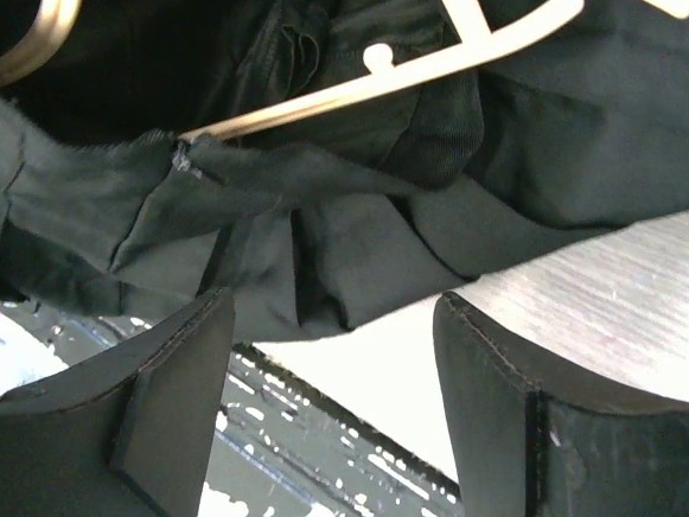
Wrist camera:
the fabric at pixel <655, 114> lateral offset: 143 millimeters right
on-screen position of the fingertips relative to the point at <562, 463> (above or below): above
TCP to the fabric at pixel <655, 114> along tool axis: 105 millimeters
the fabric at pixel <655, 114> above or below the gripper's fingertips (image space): above
